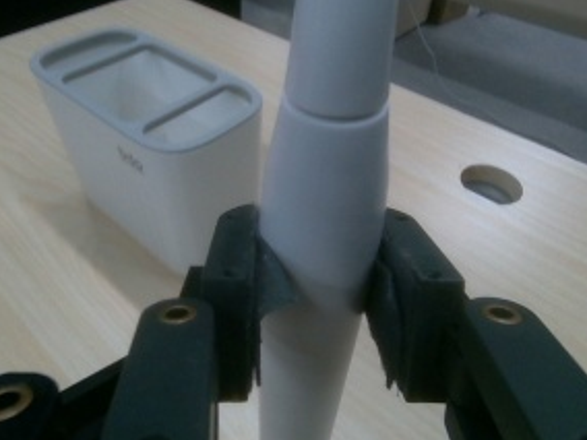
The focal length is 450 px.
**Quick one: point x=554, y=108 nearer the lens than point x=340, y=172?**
no

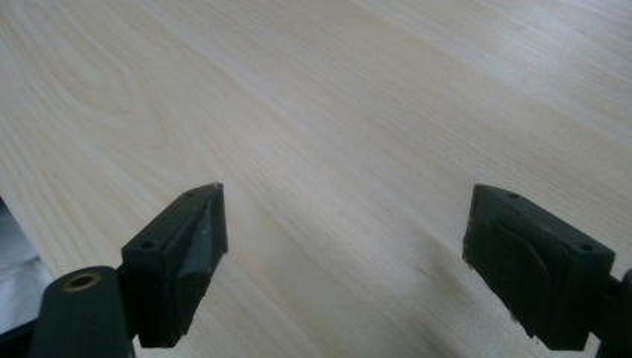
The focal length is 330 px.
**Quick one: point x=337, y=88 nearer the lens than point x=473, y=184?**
no

